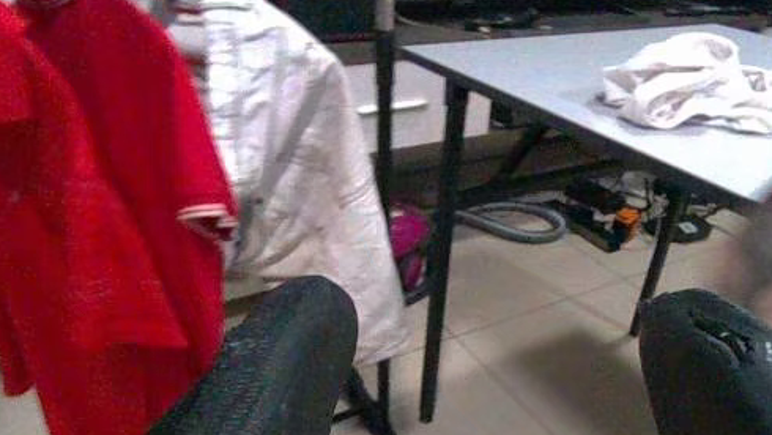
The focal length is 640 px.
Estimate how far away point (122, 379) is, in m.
0.696
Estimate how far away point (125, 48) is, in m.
0.564
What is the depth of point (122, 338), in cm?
61.3
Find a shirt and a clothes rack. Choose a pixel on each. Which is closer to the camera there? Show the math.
Shirt: at (126, 73), depth ≈ 56.8 cm
Clothes rack: at (371, 416), depth ≈ 114.1 cm
Comparison: 56.8 < 114.1
Closer to the camera: shirt
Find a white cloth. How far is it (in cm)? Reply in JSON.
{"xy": [287, 133], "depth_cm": 69.7}
